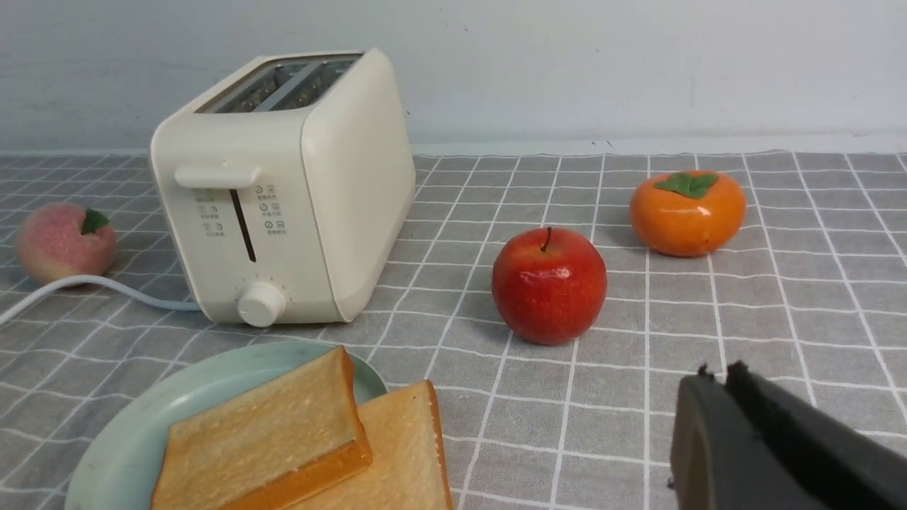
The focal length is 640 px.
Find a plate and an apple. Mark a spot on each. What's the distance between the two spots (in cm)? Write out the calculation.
Plate: pixel (115, 477), depth ≈ 37.9 cm
Apple: pixel (549, 271), depth ≈ 42.3 cm
Offset in the image plane ≈ 28.7 cm
Depth offset = 42.3 - 37.9 = 4.4 cm
Straight-line distance = sqrt(offset in the image plane^2 + depth offset^2) = sqrt(28.7^2 + 4.4^2) = 29.0 cm
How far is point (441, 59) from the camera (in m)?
0.737
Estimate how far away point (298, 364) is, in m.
0.455
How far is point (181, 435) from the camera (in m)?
0.366
